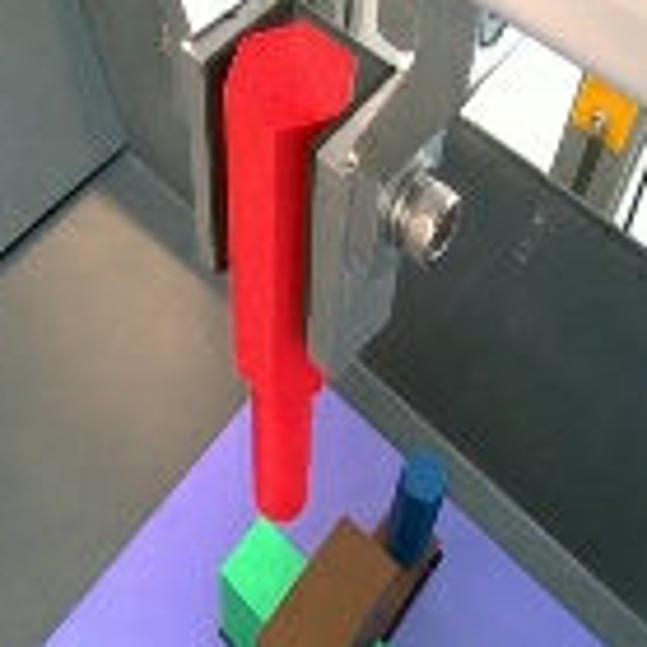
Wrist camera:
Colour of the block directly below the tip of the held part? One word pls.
Green
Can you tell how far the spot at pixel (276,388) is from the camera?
The camera is 6in from the spot at pixel (276,388).
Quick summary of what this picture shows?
A metal gripper holds a red peg above a purple surface with a green block, a brown block and a blue peg on it.
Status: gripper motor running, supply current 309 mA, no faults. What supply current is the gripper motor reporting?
The gripper motor is reporting a supply current of 309 mA.
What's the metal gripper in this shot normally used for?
It's used for grasping and holding objects so they can be moved or placed.
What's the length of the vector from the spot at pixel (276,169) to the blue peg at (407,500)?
About 10in.
